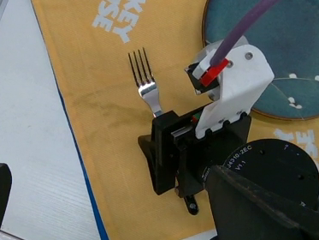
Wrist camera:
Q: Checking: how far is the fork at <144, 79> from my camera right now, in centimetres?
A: Roughly 42.2cm from the viewpoint.
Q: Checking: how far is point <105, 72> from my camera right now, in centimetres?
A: Roughly 42.0cm from the viewpoint.
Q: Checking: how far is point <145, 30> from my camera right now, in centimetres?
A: Roughly 42.9cm from the viewpoint.
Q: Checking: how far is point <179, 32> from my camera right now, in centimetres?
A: Roughly 43.3cm from the viewpoint.
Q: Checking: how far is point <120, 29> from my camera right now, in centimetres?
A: Roughly 42.7cm from the viewpoint.
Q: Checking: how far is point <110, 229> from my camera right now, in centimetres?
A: Roughly 40.5cm from the viewpoint.
